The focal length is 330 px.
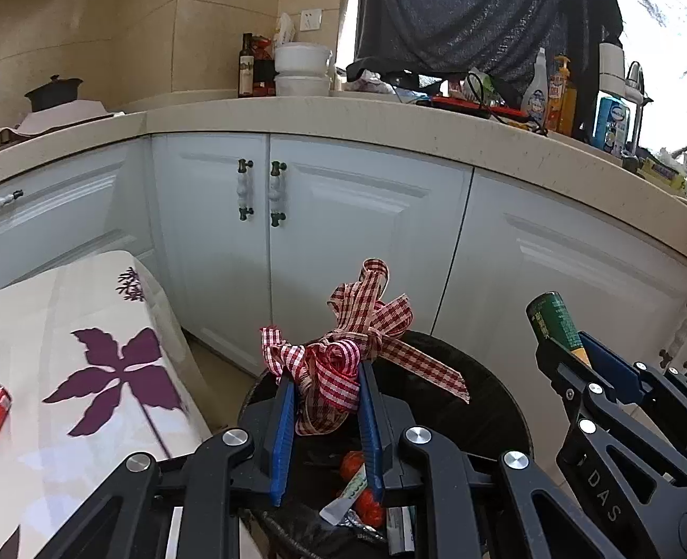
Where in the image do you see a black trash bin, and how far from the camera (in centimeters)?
(471, 416), 32.2 centimeters

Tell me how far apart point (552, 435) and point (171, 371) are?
2.082ft

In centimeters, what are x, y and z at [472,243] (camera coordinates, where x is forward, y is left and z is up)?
(43.1, -18.3, 5.2)

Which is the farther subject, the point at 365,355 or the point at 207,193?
the point at 207,193

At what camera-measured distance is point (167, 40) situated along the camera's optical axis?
0.631m

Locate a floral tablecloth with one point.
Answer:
(60, 342)

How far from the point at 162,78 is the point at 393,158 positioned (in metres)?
0.768

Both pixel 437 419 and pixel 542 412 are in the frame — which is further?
pixel 542 412

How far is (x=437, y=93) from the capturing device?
813mm

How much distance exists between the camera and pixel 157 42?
65.0cm

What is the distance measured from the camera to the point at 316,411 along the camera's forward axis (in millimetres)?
107

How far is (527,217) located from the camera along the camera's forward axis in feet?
1.223

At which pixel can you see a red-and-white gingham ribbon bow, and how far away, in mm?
(350, 342), 115 mm

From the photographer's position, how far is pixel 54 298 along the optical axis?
0.805 feet

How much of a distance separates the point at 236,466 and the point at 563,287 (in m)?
0.463

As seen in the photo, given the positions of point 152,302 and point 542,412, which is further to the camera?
point 542,412

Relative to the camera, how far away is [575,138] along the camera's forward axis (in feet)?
2.330

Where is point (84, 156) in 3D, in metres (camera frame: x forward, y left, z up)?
(0.510, 0.573, 0.286)

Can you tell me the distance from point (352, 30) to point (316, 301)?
97.2cm

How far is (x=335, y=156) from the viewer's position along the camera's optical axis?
1.547ft
